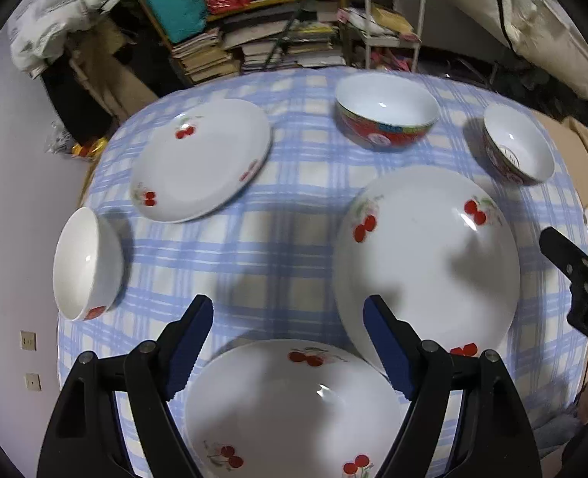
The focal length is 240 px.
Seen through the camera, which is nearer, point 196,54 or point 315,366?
point 315,366

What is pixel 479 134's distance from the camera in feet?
0.722

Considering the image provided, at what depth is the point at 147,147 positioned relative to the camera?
0.266 metres

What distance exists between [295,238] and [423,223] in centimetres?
12.1

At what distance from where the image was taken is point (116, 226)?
0.255 meters

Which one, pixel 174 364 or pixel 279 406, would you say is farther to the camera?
pixel 279 406

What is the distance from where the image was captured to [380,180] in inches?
7.46

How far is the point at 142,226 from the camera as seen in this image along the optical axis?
0.244 m

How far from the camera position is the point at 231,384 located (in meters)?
0.171

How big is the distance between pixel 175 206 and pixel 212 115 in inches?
5.56

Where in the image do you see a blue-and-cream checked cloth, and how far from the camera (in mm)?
[292, 231], 213 mm

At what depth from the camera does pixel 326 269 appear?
202mm

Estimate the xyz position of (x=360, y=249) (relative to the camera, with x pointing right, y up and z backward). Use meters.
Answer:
(0.055, -0.008, -0.192)

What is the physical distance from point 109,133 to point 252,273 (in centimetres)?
102.5

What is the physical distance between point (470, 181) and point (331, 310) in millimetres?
181

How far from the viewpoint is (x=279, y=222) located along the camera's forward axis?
0.216 m

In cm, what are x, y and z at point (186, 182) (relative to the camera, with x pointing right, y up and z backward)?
(-12.8, 6.8, -25.7)

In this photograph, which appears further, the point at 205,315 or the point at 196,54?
the point at 196,54
